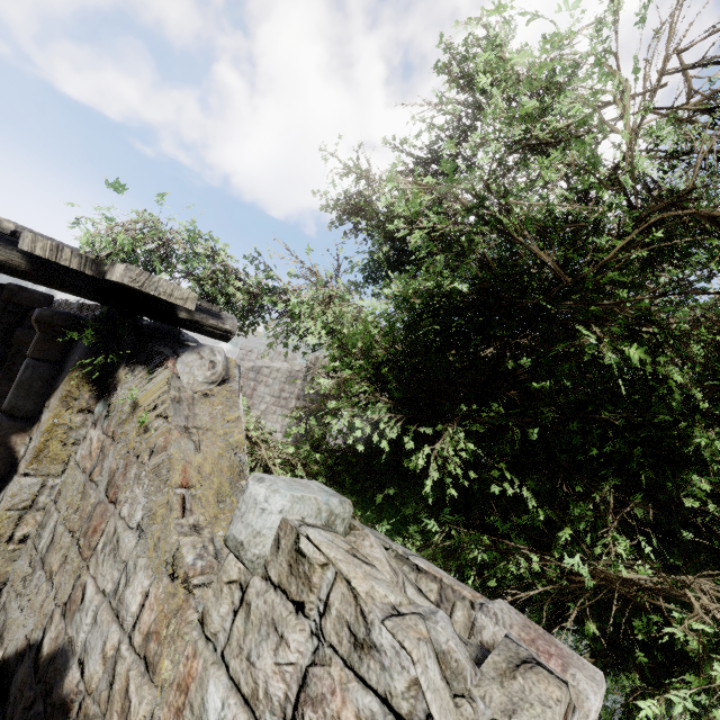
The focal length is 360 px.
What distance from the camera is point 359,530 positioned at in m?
1.94

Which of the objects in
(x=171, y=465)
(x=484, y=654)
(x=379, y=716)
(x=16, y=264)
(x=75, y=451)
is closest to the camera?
(x=379, y=716)

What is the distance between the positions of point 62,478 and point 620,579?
5.20 meters

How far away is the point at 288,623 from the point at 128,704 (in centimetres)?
167

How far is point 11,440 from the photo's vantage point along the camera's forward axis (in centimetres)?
396

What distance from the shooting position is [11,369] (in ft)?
23.4

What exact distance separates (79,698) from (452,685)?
2.71m

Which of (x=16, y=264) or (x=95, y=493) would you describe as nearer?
(x=16, y=264)

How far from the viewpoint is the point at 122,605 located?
2463mm

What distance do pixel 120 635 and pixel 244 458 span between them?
1359 millimetres

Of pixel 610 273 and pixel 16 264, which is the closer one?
pixel 610 273

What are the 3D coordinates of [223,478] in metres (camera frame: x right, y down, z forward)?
(-1.11, 0.96, 2.92)

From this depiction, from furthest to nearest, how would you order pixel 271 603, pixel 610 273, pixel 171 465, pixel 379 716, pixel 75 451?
pixel 75 451
pixel 171 465
pixel 610 273
pixel 271 603
pixel 379 716

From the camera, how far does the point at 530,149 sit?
10.3ft

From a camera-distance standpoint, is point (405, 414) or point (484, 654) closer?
point (484, 654)

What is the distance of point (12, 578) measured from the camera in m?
3.64

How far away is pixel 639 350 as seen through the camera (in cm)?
218

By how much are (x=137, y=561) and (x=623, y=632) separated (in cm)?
527

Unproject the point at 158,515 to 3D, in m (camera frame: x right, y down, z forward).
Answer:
(-1.47, 1.13, 2.62)

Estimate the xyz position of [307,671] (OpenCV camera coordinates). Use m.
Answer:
(-0.17, 1.03, 1.19)

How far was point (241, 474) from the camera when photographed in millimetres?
3082

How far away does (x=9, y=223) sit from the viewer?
3.62 metres

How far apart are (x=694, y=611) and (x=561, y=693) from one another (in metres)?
1.56
